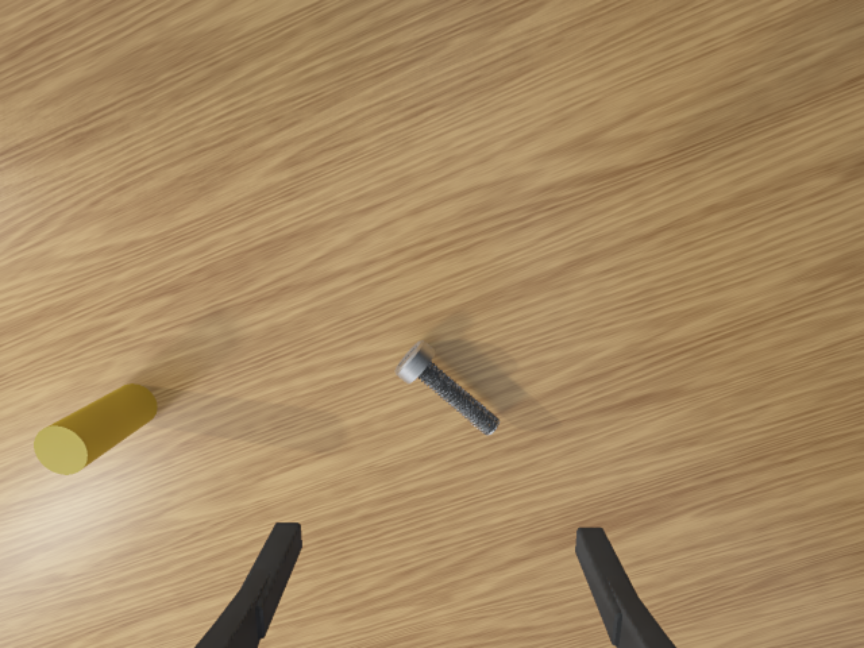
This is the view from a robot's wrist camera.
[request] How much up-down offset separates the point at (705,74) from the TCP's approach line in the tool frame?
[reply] up by 15.0 cm
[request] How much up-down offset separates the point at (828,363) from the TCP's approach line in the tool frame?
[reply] up by 1.0 cm
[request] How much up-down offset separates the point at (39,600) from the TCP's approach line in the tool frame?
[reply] down by 15.8 cm
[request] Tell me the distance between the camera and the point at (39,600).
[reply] 29.8 cm
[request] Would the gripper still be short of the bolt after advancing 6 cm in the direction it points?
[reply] yes
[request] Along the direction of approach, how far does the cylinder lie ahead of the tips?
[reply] 8.8 cm
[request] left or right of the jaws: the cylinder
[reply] left
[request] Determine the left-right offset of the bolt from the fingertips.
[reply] right by 0.3 cm
